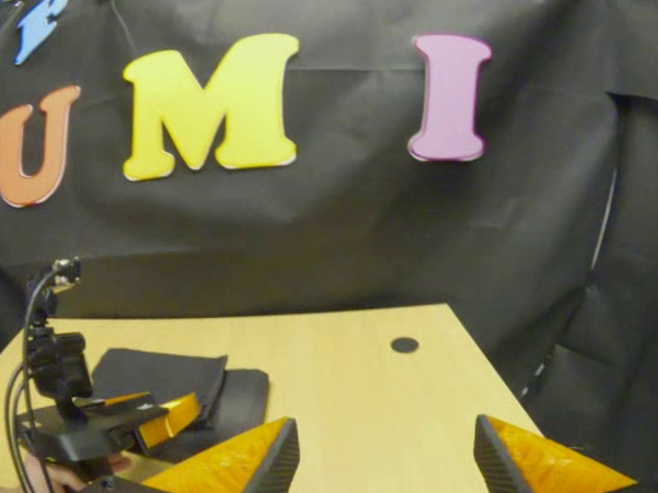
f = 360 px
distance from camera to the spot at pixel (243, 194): 65.5 cm
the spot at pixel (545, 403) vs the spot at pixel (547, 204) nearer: the spot at pixel (547, 204)
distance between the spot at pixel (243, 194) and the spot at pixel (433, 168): 37.4 cm
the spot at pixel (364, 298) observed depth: 77.7 cm
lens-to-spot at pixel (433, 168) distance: 66.9 cm
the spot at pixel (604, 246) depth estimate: 69.0 cm
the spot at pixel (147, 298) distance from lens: 73.5 cm
